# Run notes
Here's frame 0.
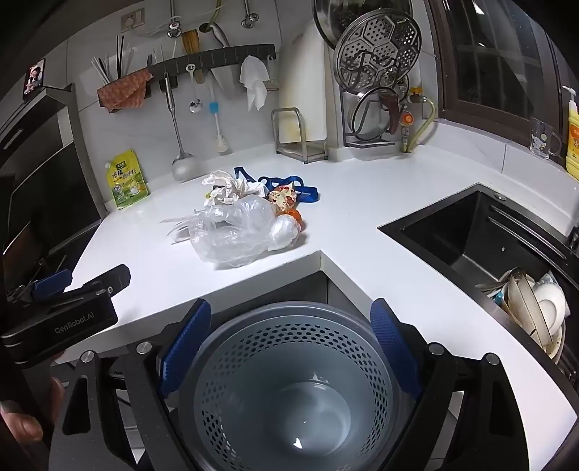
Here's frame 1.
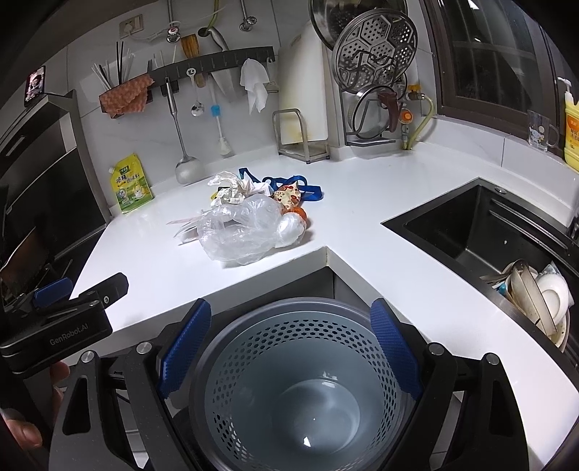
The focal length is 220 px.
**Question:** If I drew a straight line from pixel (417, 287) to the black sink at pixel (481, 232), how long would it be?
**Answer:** approx 44.9 centimeters

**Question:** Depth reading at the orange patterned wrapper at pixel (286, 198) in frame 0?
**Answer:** The orange patterned wrapper at pixel (286, 198) in frame 0 sits about 37.8 centimeters away.

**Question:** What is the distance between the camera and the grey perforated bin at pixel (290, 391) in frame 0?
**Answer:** Depth: 40.5 centimeters.

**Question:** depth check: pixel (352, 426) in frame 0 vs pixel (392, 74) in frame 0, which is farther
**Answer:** Pixel (392, 74) in frame 0 is further away.

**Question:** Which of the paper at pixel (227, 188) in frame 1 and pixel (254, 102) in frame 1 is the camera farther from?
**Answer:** Pixel (254, 102) in frame 1 lies farther out.

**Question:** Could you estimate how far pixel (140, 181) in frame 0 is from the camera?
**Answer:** I'd estimate 59.9 centimeters.

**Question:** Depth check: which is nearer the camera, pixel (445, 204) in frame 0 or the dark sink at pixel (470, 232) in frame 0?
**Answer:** That's pixel (445, 204) in frame 0.

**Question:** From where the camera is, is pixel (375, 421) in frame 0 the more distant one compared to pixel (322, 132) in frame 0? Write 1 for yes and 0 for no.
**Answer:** 0

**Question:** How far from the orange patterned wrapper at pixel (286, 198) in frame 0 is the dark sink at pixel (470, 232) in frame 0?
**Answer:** approx 50.0 centimeters

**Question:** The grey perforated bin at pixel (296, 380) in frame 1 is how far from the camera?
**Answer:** Close to 41.0 centimeters.

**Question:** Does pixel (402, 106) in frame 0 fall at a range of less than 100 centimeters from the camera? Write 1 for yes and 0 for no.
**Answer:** 1

